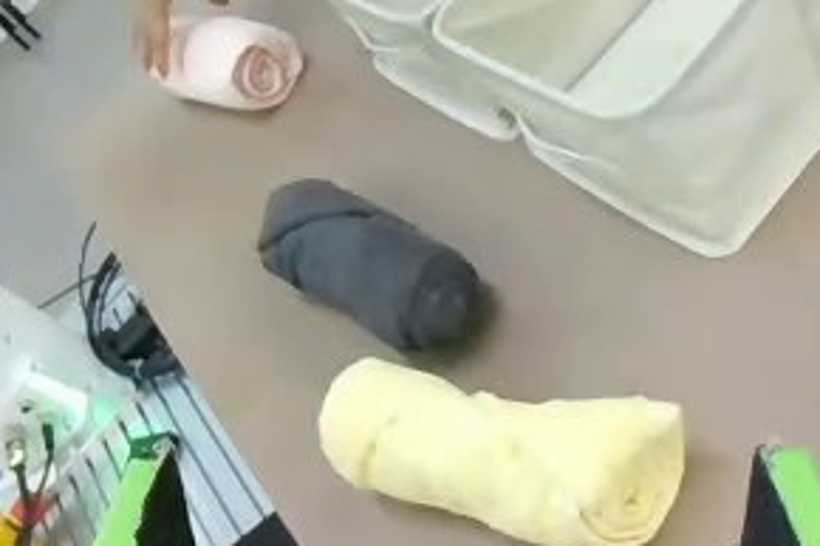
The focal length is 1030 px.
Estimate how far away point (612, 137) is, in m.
0.563
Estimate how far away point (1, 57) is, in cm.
417.1
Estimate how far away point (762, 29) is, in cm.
55.2
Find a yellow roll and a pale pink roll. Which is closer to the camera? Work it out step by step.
Yellow roll: pixel (578, 476), depth ≈ 50.0 cm
Pale pink roll: pixel (227, 60), depth ≈ 96.2 cm
Comparison: 50.0 < 96.2
Closer: yellow roll
